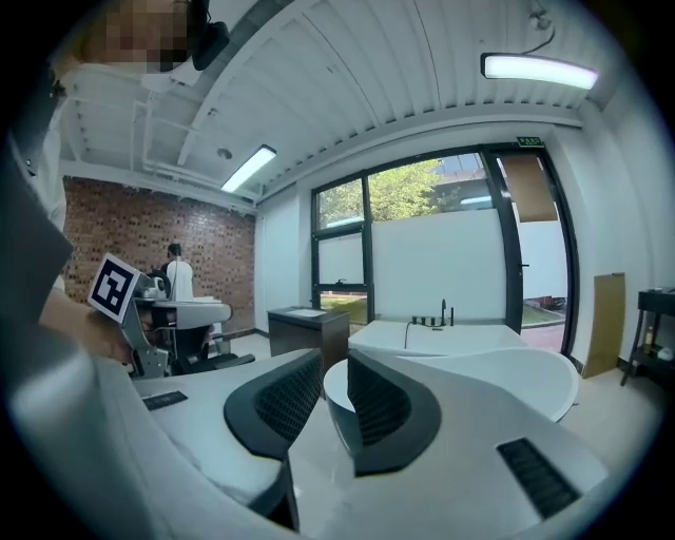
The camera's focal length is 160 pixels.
Find which of the vanity at (x=307, y=323) and point (x=412, y=177) lies farther from the camera.
point (x=412, y=177)

How far is point (x=327, y=175) from where the picture was taken, in m?
3.21

Which is closest to the camera between point (x=261, y=315) and point (x=289, y=165)?
point (x=289, y=165)

I want to know how far the vanity at (x=307, y=323) is from point (x=261, y=315). I need it in m.
2.81

